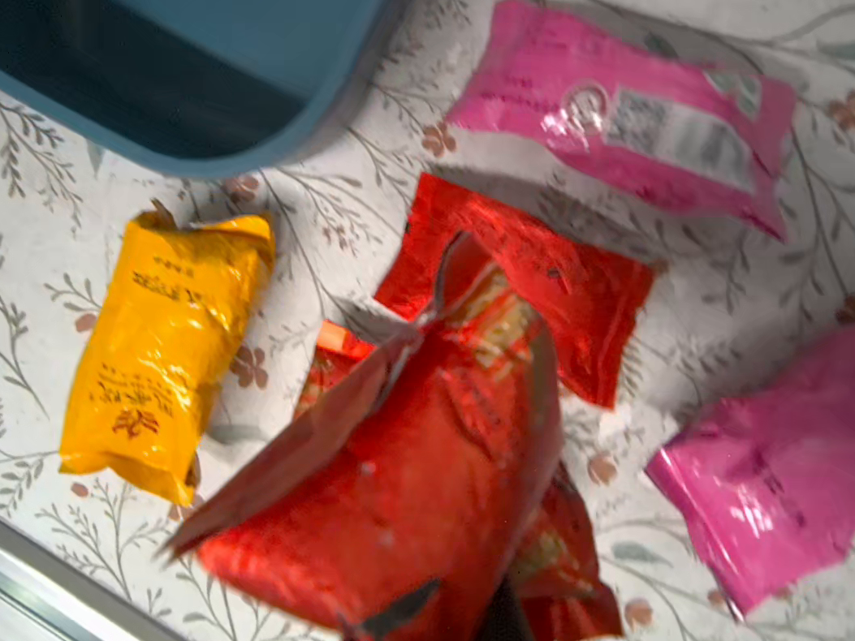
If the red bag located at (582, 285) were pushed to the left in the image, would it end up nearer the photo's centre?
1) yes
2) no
1)

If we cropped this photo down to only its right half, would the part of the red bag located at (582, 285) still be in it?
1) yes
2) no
1)

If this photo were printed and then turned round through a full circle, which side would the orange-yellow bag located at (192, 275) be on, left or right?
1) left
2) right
1)

